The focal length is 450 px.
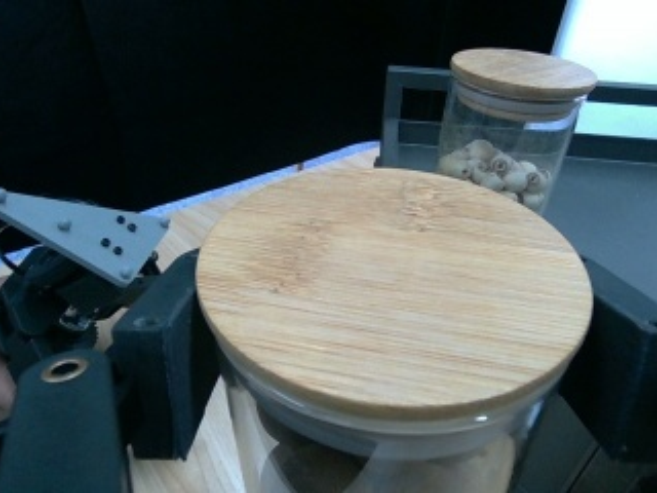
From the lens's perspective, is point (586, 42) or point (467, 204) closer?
point (467, 204)

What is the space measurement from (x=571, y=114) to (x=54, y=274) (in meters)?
0.228

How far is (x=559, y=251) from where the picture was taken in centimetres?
7.8

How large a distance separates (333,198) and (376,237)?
0.016 m

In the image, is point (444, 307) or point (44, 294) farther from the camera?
point (44, 294)

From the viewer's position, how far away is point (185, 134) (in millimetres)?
1100

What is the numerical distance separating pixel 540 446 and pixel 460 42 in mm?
1366

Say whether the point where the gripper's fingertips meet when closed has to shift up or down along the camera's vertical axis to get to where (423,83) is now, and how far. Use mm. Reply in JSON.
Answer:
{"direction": "up", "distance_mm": 110}

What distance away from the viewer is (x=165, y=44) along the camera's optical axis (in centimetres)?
97.7

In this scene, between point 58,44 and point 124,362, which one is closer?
point 124,362

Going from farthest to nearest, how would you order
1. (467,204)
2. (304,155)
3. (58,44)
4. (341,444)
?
(304,155)
(58,44)
(467,204)
(341,444)

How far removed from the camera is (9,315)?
203 millimetres

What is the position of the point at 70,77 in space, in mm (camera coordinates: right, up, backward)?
(-518, 341, -907)

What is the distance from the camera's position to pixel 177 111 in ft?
3.482

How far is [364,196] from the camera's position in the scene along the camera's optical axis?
0.304 ft

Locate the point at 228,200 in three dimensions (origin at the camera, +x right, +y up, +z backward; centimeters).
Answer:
(-9.9, 4.6, -45.0)

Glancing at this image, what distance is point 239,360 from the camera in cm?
6.2

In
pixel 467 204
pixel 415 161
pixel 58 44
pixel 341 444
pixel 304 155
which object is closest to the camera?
pixel 341 444

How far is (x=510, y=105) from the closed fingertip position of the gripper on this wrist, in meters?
0.110

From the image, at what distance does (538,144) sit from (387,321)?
0.154 m

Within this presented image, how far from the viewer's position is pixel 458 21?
129.4 centimetres

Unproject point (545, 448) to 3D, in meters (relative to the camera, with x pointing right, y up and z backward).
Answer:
(0.086, -0.080, -0.174)

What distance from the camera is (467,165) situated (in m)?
0.200

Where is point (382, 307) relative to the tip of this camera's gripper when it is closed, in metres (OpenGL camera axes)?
(-0.003, -0.002, 0.045)

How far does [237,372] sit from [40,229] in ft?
0.497

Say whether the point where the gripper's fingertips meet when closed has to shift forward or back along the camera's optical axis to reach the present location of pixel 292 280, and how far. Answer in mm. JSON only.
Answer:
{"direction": "back", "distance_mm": 40}

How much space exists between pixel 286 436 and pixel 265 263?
0.089ft
